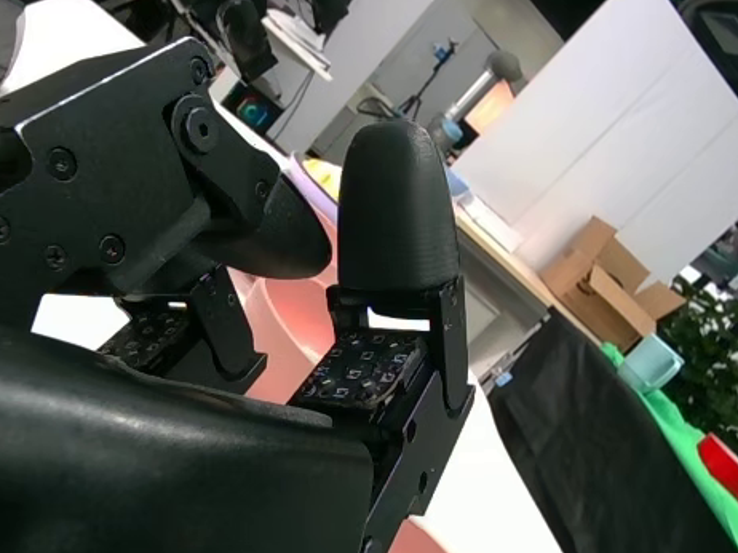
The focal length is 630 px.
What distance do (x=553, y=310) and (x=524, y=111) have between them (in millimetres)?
1069

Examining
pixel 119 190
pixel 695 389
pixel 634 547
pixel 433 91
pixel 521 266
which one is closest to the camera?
pixel 119 190

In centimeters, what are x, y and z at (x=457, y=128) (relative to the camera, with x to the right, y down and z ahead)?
(31.9, -52.8, 227.7)

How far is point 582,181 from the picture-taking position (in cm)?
214.8

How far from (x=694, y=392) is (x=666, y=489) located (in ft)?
9.531

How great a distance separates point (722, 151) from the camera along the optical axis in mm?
2187

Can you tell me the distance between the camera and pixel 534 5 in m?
4.503

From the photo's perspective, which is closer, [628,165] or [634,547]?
[634,547]

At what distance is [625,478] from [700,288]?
325.2cm

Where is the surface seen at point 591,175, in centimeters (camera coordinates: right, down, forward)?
(76.1, -34.5, 214.5)

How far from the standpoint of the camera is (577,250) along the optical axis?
2102mm

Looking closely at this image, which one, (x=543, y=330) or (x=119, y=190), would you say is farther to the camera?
(x=543, y=330)

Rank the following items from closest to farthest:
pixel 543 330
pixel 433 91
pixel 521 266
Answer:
pixel 543 330
pixel 521 266
pixel 433 91

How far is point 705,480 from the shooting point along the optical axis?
0.829 m

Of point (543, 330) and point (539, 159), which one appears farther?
point (539, 159)

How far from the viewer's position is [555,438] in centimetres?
100.4

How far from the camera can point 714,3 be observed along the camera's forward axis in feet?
12.438

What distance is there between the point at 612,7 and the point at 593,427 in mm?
1531

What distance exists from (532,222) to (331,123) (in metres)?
1.821

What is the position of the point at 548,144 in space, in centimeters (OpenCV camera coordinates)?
(59.7, -43.6, 209.4)

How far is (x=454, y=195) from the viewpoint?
1.986 metres

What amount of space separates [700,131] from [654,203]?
28.1 centimetres

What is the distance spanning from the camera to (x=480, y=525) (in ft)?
1.508
